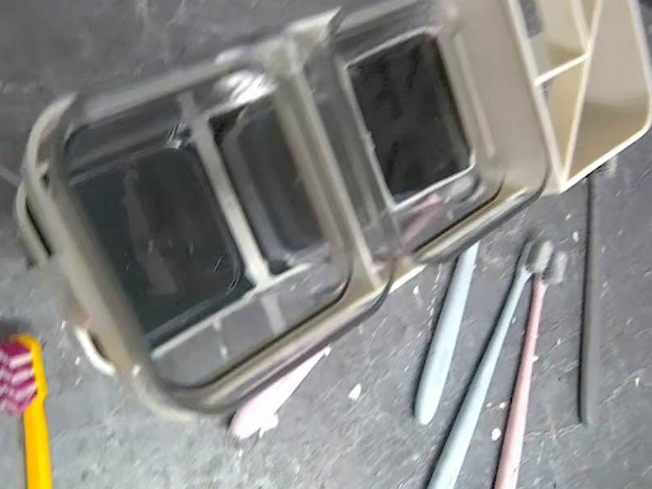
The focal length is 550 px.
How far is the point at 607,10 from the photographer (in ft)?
0.723

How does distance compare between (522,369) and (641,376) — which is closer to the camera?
(522,369)

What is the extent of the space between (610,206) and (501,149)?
26.7 centimetres

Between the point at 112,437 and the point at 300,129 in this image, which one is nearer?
the point at 300,129

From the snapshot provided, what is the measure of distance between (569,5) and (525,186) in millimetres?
63

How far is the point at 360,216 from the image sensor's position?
166mm

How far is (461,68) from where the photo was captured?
198 millimetres

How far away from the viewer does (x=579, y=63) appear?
0.208 metres

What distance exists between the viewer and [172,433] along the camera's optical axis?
232 millimetres

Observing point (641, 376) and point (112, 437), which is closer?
point (112, 437)

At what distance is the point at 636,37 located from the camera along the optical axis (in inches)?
8.78

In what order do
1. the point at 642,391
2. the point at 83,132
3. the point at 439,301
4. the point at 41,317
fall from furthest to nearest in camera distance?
1. the point at 642,391
2. the point at 439,301
3. the point at 41,317
4. the point at 83,132

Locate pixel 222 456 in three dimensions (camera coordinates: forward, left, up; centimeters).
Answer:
(24.3, 4.8, -9.2)

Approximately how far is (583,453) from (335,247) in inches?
12.60

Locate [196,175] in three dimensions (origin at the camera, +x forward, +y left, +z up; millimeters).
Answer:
(145, 34, 17)

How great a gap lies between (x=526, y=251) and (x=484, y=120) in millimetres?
186

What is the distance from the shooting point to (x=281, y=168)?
0.156 metres

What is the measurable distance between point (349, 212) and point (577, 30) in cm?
11.5

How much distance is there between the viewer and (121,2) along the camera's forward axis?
234 millimetres

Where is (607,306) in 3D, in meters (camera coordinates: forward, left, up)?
(0.410, -0.206, -0.044)

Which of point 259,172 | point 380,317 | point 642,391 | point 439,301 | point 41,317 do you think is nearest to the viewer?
point 259,172

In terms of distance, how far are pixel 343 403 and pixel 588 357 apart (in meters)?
0.204

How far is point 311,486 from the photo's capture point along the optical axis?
10.54 inches
